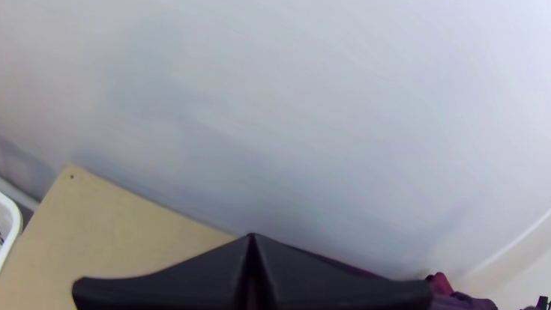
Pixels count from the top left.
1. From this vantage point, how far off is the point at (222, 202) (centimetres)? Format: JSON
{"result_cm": 50}
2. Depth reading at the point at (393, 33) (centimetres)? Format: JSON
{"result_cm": 30}
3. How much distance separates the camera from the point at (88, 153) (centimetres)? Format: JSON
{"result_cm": 42}
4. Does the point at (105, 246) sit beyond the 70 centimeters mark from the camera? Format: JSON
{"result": false}
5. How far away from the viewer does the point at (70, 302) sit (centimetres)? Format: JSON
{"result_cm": 23}
